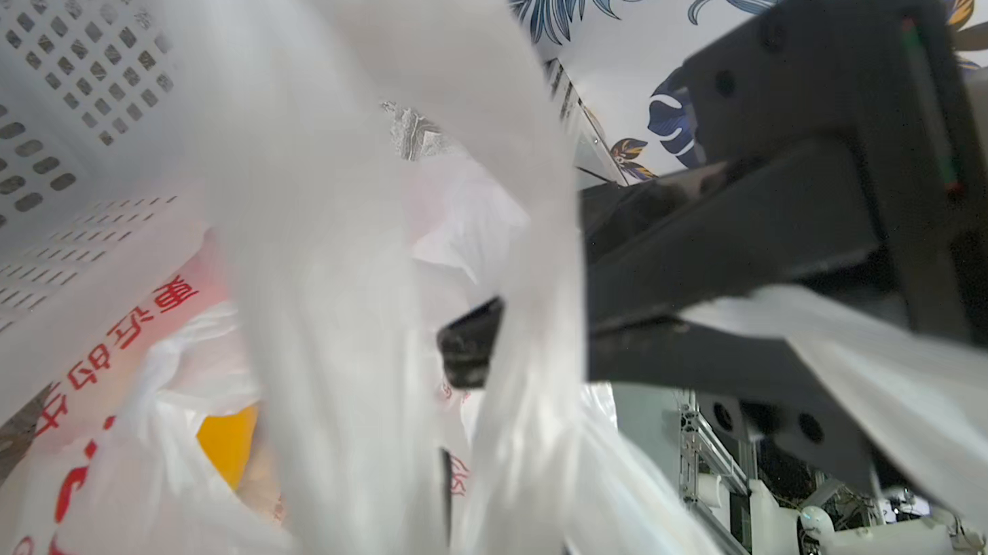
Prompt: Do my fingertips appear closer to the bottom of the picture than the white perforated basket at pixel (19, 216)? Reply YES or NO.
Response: YES

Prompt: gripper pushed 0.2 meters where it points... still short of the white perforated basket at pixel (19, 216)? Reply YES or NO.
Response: NO

